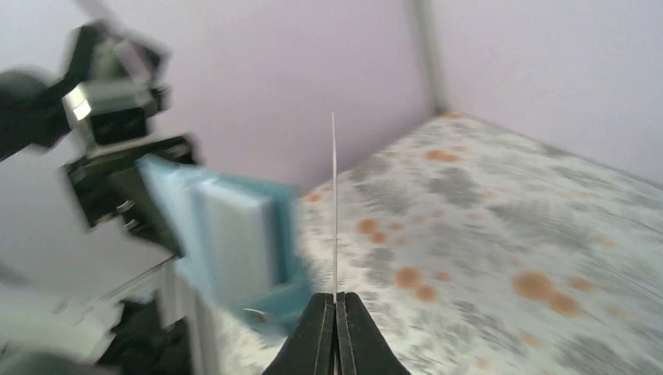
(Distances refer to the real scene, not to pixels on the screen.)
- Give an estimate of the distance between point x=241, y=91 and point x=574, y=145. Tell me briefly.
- Just about 0.636m.
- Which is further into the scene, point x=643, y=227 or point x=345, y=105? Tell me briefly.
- I'd go with point x=345, y=105.
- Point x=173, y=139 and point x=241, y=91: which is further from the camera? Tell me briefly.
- Point x=241, y=91 is the farther one.
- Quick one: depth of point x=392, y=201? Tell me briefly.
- It's roughly 0.677m from the lens.
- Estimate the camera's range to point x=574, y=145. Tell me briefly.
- 0.600m or so.
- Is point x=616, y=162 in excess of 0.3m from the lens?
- Yes.
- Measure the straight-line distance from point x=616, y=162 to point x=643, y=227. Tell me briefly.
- Close to 0.135m.
